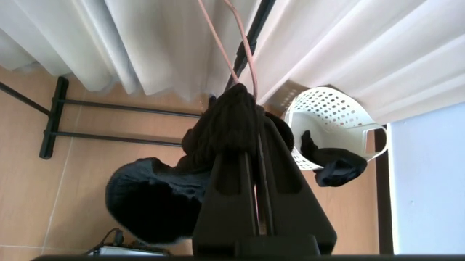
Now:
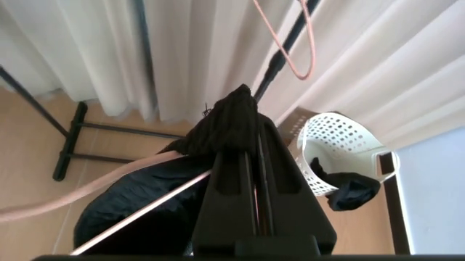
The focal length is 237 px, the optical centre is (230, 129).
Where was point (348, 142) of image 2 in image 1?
[340, 116]
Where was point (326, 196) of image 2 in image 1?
[313, 171]
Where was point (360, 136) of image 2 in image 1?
[353, 111]
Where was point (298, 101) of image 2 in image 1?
[288, 74]
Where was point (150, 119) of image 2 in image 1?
[134, 94]
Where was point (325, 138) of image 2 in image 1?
[317, 111]
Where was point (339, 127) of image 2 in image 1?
[332, 101]
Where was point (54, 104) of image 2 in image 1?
[32, 80]
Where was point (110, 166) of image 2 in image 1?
[97, 143]
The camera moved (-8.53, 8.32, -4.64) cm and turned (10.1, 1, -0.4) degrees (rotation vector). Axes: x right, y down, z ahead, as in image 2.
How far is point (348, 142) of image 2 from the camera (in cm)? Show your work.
Match in image 1: (340, 116)
Lens distortion: small
Corrected for the turn = (340, 116) rotated by (-10.1, -1, 0.4) degrees = (336, 159)
Disparity in y = 159 − 142 = 17 px
Pixels from centre = 159 − 129 = 30 px
Depth = (focal length × move down − pixels from centre × move ahead) / disparity = (237 × 8.32 − 30 × (-4.64)) / 17 = (1971.84 − (-139.2)) / 17 = 2111.04 / 17 = 124.2 cm
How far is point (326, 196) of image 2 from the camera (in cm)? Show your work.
Match in image 1: (313, 171)
Lens distortion: small
Corrected for the turn = (313, 171) rotated by (-10.1, -1, 0.4) degrees = (312, 216)
Disparity in y = 216 − 196 = 20 px
Pixels from centre = 216 − 129 = 87 px
Depth = (focal length × move down − pixels from centre × move ahead) / disparity = (237 × 8.32 − 87 × (-4.64)) / 20 = (1971.84 − (-403.68)) / 20 = 2375.52 / 20 = 118.8 cm
